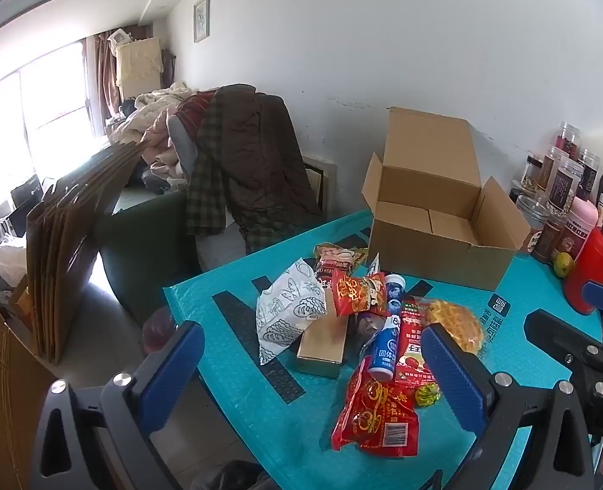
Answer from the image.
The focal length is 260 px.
the gold box at pixel 323,342 camera range: 253 mm
the teal mat at pixel 247,385 camera range: 244 mm
the spot at pixel 218,444 camera range: 716 mm
the white patterned bag at pixel 287,312 camera range: 259 mm
